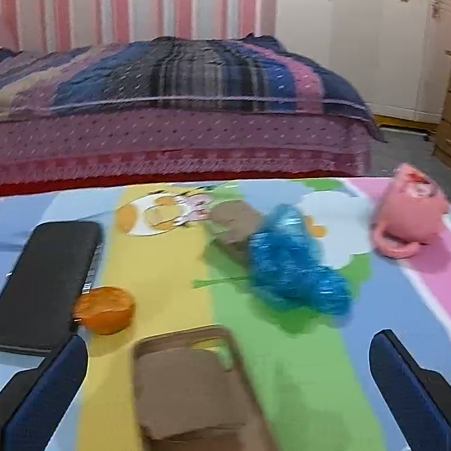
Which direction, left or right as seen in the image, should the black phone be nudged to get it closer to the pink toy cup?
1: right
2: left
1
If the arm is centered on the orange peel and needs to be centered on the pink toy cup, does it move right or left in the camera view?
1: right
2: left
1
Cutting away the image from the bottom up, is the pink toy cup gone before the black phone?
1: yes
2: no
2
